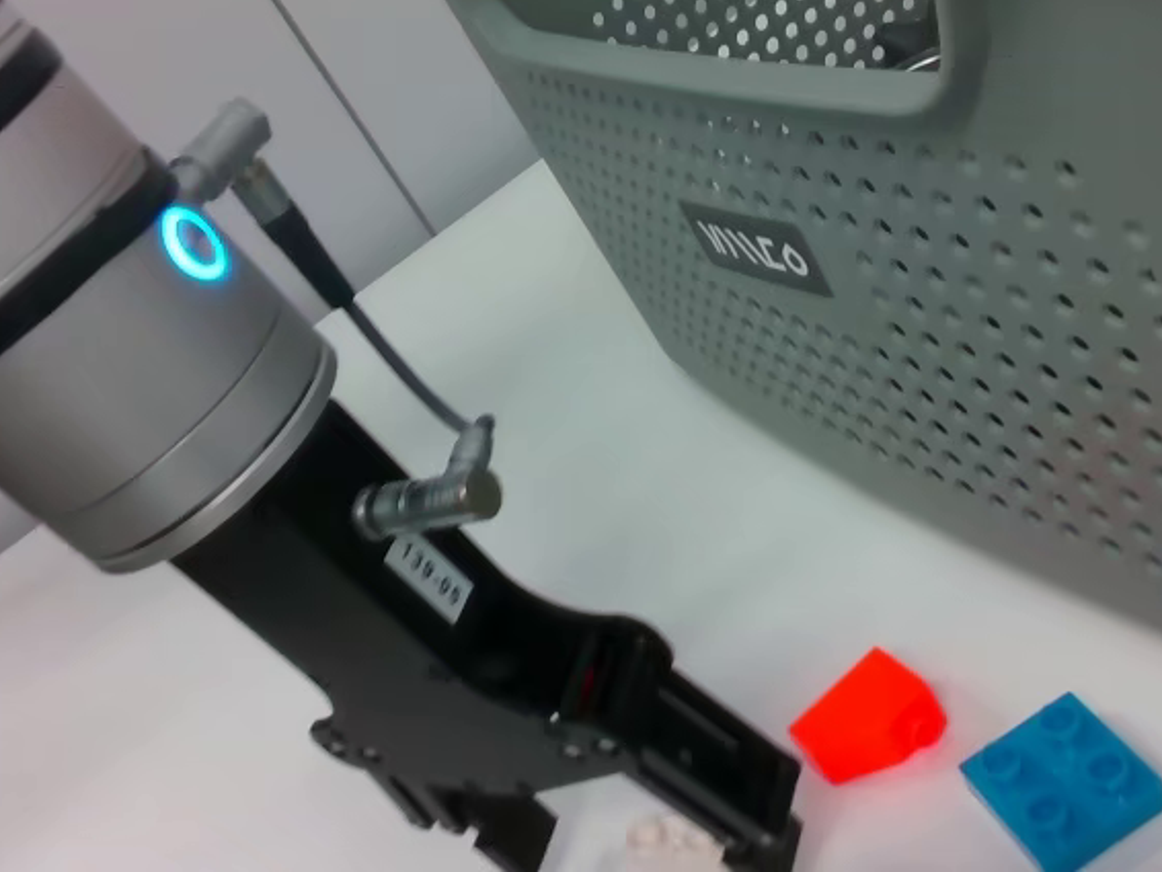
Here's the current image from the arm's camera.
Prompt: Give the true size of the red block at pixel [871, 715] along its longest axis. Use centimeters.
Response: Maybe 3.3 cm.

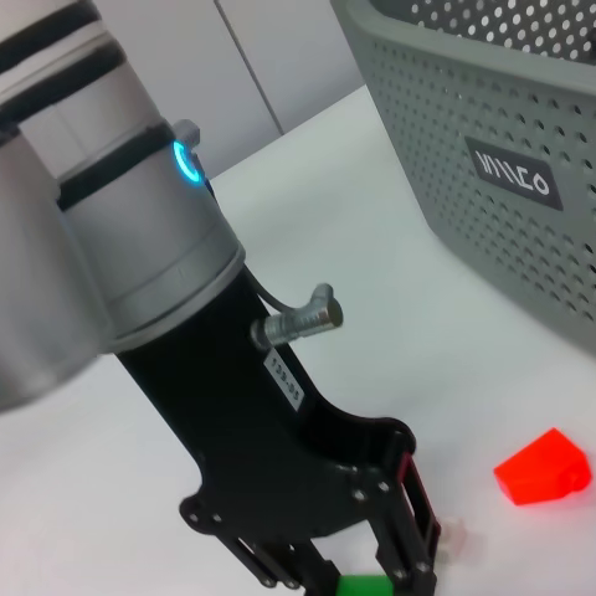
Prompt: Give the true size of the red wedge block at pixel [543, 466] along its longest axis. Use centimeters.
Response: Maybe 3.4 cm.

